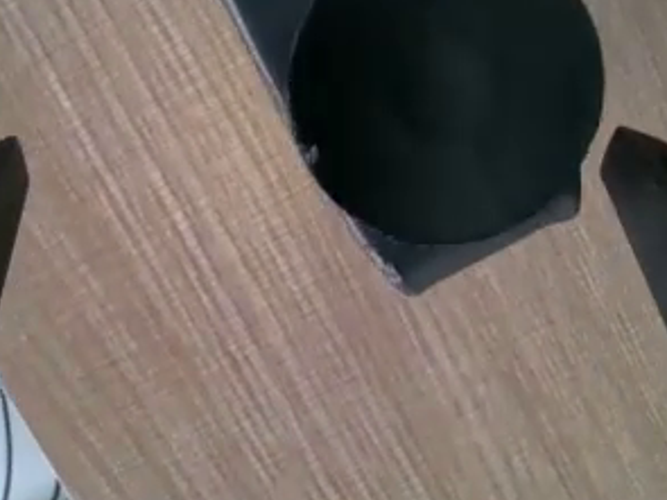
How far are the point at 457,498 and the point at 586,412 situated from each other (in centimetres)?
4.6

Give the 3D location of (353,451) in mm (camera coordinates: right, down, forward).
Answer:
(6, 60, 230)

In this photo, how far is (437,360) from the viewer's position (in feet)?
0.73

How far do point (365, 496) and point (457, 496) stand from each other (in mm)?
28

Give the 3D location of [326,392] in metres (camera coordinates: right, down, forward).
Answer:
(-0.002, 0.042, 0.225)

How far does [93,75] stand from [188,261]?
5.9 centimetres

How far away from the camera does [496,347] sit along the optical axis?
22.2cm

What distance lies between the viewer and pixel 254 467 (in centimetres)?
23.1

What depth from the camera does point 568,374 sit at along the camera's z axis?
224 mm

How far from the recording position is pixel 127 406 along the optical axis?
0.23 meters

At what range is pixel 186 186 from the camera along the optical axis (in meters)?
0.21

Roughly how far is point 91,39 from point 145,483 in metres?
0.14

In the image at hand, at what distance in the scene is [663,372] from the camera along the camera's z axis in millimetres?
225

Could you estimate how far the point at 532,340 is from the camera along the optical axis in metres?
0.22

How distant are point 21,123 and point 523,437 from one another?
17.3 centimetres

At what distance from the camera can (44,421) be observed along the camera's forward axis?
0.23 meters

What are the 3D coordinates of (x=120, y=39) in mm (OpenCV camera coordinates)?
(-59, -59, 197)

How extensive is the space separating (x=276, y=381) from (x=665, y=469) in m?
0.12
